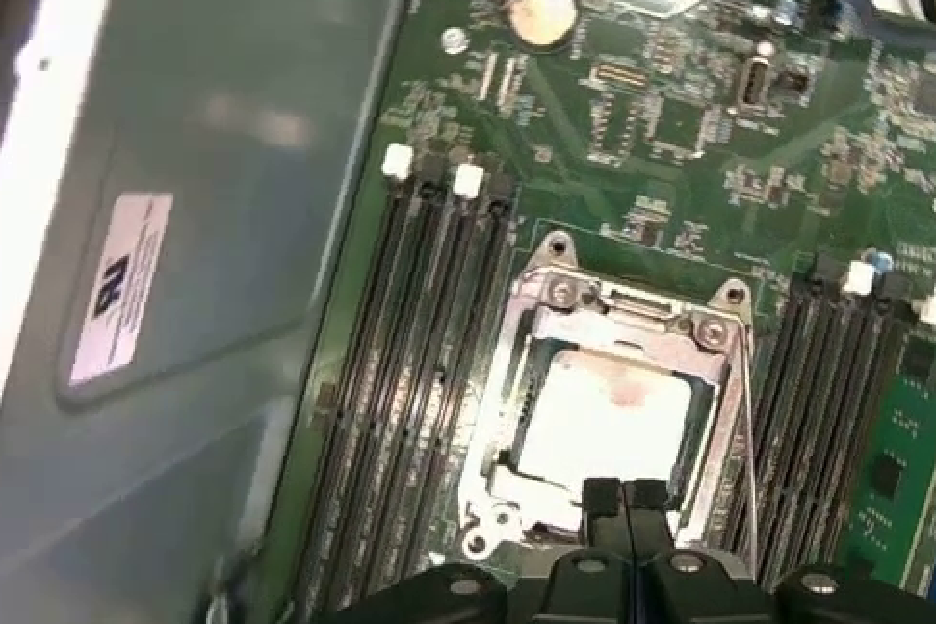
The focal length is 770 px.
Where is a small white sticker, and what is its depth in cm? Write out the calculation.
Position in the image: (141, 214)
Endpoints: (99, 376), (144, 193)
Apparent span = sqrt((144 - 99)^2 + (376 - 193)^2) = 188 px
Physical span: about 3.1 cm
Depth = focal length * physical span / apparent span = 770 * 3.1 / 188 = 12.7 cm
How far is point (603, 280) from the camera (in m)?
0.230
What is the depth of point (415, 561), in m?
0.232
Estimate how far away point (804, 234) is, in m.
0.236
